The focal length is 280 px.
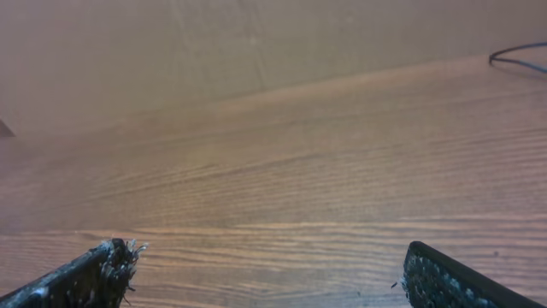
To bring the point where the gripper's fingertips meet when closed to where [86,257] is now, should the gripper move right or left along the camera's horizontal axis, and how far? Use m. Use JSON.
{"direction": "left", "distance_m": 0.051}

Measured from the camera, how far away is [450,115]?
0.377 m

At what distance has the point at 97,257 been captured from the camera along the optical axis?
0.077 m

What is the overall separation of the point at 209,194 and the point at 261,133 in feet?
0.479

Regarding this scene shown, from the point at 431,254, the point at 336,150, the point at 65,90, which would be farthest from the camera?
the point at 65,90

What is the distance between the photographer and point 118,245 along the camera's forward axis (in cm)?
8.6

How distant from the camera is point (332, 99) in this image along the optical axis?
1.650ft

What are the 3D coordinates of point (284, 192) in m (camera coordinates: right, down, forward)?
(0.016, 0.048, 0.338)

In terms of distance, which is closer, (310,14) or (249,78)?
(310,14)

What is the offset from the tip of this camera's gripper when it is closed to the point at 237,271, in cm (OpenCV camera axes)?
(-3.2, 7.9, 17.0)

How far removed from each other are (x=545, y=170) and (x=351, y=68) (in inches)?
14.38

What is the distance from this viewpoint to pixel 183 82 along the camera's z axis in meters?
0.646

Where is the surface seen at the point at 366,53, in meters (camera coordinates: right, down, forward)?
(0.186, -0.194, 0.541)

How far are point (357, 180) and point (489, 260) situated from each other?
0.455ft

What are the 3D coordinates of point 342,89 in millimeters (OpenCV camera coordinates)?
(135, -120, 525)

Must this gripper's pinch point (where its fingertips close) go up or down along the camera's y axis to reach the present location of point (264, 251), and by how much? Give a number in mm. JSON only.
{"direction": "down", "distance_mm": 63}

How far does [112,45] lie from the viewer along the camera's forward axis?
0.622 metres

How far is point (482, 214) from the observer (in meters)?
0.248

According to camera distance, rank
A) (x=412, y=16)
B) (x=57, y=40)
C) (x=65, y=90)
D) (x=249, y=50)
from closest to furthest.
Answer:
(x=412, y=16) → (x=249, y=50) → (x=57, y=40) → (x=65, y=90)

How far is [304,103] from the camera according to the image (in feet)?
1.701

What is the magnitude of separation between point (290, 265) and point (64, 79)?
0.757 metres

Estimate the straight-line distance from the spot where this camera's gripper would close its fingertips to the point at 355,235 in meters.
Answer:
0.193

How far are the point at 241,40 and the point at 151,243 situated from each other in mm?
422

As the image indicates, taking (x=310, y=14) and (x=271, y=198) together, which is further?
(x=310, y=14)

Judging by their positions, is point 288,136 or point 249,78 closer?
point 288,136

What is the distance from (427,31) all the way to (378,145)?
0.291m

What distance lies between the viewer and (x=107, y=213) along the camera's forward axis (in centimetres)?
39.6
